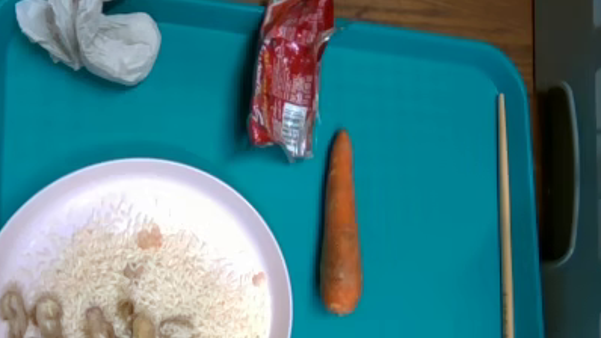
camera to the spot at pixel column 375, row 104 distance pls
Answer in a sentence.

It's 15.4 inches away.

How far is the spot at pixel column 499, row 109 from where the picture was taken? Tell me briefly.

17.3 inches.

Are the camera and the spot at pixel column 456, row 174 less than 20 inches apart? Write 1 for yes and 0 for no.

1

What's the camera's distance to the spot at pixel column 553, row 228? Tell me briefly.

About 16.8 inches from the camera.

